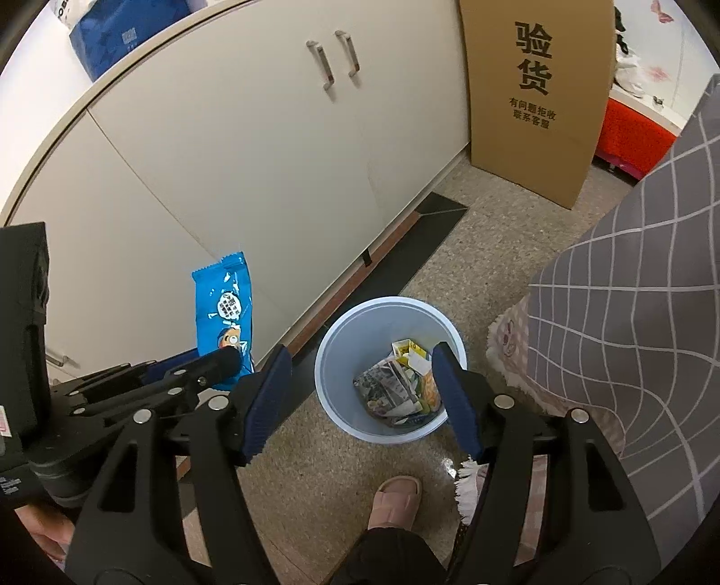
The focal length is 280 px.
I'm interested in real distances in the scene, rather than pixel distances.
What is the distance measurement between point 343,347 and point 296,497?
1.511 feet

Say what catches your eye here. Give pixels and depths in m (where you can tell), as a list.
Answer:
- bin [333, 374]: 0.490 m
- tall cardboard box [536, 90]: 0.537 m
- pink slipper [396, 500]: 0.453 m
- grey checked cloth [630, 315]
- wrapper [225, 311]: 0.169 m

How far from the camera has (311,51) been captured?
13.79 inches

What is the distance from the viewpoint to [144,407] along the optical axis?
0.212ft

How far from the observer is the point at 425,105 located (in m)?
0.635

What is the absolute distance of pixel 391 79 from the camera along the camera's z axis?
0.506 meters

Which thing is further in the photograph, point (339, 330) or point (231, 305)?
point (339, 330)

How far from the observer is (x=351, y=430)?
37.1 cm

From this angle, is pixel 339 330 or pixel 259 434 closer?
pixel 259 434

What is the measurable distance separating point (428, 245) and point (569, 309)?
64.2cm

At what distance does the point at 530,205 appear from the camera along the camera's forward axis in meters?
0.802

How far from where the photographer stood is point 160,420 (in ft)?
0.203

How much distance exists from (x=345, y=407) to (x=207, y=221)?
1.342ft

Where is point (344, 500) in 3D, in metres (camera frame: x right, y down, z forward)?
(-0.042, 0.547, 0.517)

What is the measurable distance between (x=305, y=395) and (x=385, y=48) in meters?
0.863

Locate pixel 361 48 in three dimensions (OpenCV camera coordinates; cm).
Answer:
(0.0, -44.6, 40.8)

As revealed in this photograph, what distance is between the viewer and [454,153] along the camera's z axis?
879 mm

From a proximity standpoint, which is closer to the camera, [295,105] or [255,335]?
[295,105]
